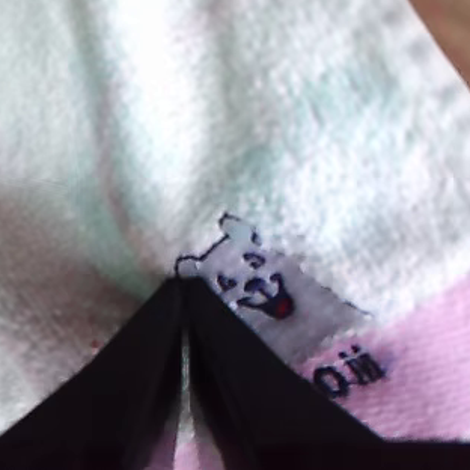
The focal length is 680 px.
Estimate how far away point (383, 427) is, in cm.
12.0
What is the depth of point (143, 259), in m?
0.128
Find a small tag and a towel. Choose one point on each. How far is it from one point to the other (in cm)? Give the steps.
Small tag: pixel (292, 312), depth ≈ 11.9 cm
Towel: pixel (11, 36), depth ≈ 12.7 cm
Gap in the image plane ≈ 7.1 cm
Depth gap = 12.7 − 11.9 = 0.8 cm
Distance = √(gap in the image plane² + depth gap²) = √(7.1² + 0.8²) = 7.1 cm
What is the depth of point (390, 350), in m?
0.115
